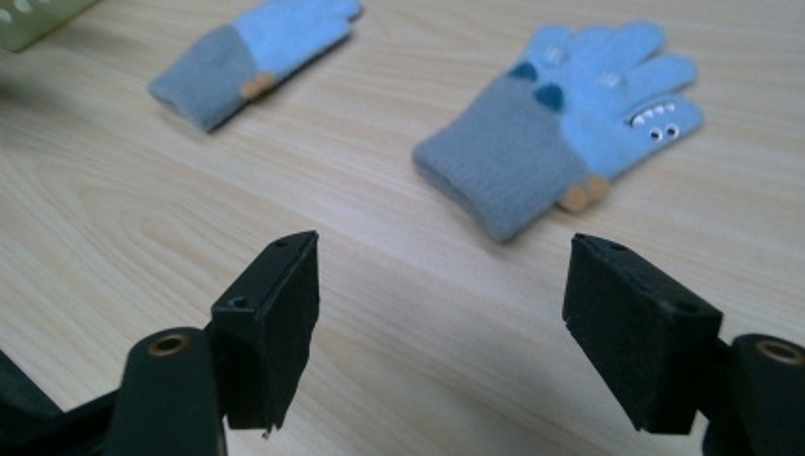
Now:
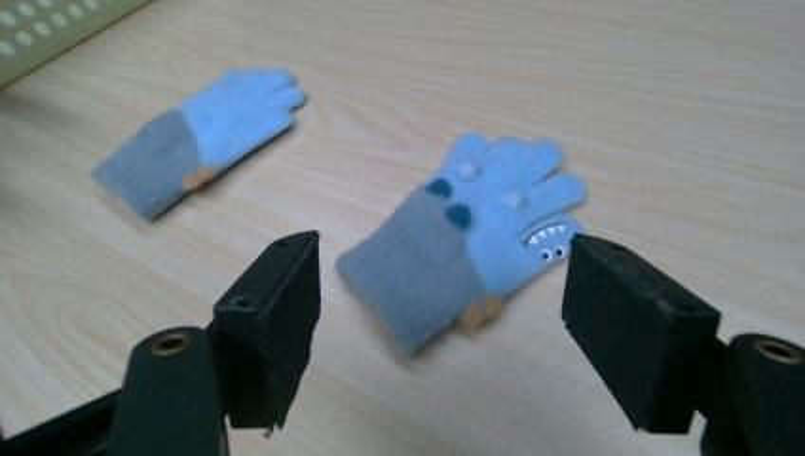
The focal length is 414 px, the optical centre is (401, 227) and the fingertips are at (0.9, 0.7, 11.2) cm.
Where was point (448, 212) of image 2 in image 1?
[537, 94]
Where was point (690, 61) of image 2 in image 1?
out of view
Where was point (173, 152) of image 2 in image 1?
[229, 63]
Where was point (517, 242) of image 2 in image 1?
[620, 122]
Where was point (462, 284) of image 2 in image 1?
[561, 164]
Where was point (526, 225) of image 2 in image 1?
[629, 105]
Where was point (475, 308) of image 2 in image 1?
[578, 189]
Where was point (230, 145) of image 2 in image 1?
[287, 53]
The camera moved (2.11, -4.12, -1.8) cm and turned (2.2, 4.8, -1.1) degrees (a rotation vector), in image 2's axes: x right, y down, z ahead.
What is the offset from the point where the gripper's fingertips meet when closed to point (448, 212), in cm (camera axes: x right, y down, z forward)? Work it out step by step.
Match in image 1: (537, 94)
Lens distortion: small
Without the rotation = (537, 94) rotated by (-2.2, -4.8, 1.1) degrees = (500, 116)
Shift in y = 116 - 212 = -96 px
Pixels from centre = 116 - 227 = -111 px
Depth = (focal length * move down - pixels from centre * move ahead) / shift = (414 * (-4.12) - (-111) * (-1.8)) / (-96) = (-1705.68 - 199.8) / (-96) = -1905.48 / (-96) = 19.8 cm
Right of the camera = (x - centre x) * depth / focal length = (448 - 401) * 19.8 / 414 = 2.2 cm
Down from the camera = (y - centre y) * depth / focal length = (212 - 227) * 19.8 / 414 = -0.7 cm
Offset = (right, down, depth) - fingertips = (2.2, -0.7, 19.8) - (0.9, 0.7, 11.2) = (1.3, -1.4, 8.6) cm
Would closing now pinch that exact spot? no
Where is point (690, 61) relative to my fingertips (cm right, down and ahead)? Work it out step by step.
Match in image 1: out of view, so can't triangulate
Estimated depth ~ 26.9 cm
Right of the camera ~ 18.9 cm
Down from the camera ~ -10.9 cm
Offset = (right, down, depth) - fingertips = (18.9, -10.9, 26.9) - (0.9, 0.7, 11.2) = (18.0, -11.6, 15.7) cm
Would closing now pinch that exact spot? no
